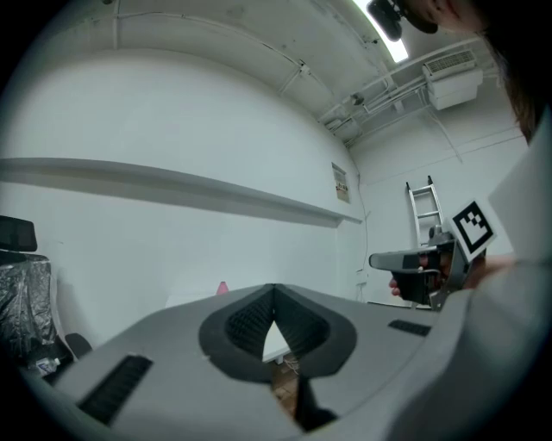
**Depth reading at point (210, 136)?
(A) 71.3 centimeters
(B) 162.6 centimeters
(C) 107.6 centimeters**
(A) 71.3 centimeters

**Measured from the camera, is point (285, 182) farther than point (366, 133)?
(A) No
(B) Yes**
(A) No

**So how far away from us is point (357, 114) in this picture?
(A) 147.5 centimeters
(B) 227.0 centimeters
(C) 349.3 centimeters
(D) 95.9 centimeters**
(A) 147.5 centimeters

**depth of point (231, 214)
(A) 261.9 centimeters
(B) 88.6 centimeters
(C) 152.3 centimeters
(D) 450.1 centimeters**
(B) 88.6 centimeters

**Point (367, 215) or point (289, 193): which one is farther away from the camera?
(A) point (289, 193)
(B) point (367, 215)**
(B) point (367, 215)

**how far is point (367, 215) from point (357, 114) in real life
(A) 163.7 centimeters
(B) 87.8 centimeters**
(A) 163.7 centimeters

